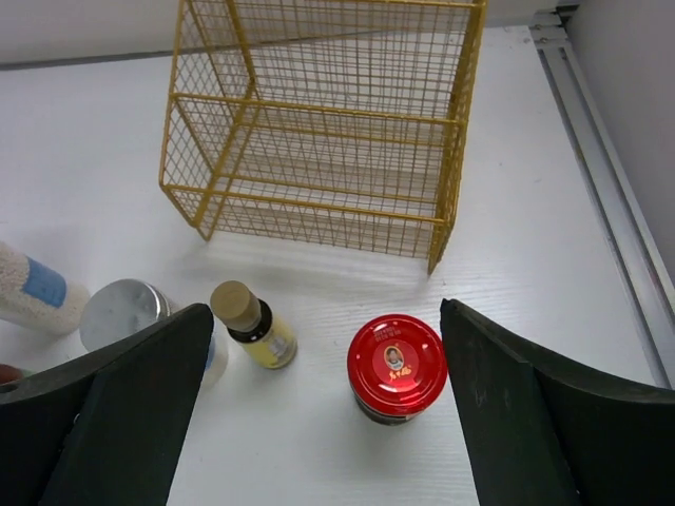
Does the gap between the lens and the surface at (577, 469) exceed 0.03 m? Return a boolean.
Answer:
true
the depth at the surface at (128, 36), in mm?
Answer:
612 mm
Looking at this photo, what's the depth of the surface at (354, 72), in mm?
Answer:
578 mm
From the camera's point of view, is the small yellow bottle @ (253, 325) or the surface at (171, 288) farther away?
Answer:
the surface at (171, 288)
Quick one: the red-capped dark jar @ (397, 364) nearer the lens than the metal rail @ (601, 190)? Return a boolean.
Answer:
true
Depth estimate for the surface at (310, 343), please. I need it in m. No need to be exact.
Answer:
0.41 m
